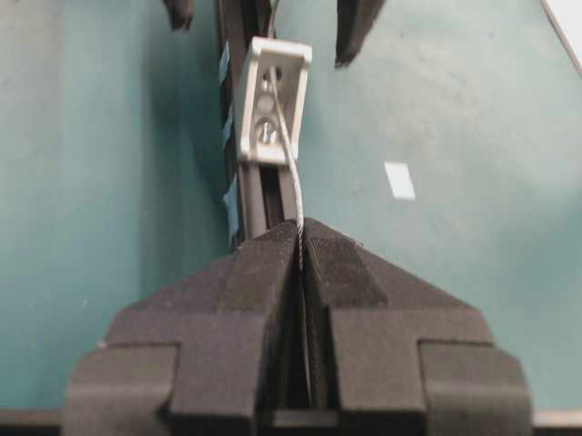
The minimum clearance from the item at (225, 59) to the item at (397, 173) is 3.0 inches.
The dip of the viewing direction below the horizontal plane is 55°.
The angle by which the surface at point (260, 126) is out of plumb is 75°.
